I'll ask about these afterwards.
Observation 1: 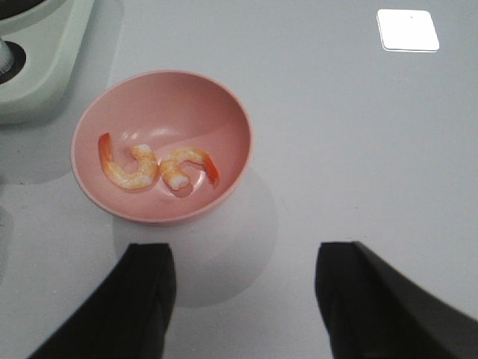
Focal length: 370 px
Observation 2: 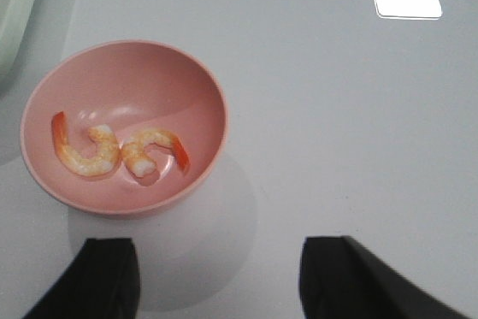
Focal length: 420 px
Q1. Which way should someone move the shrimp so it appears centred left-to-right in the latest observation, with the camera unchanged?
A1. right

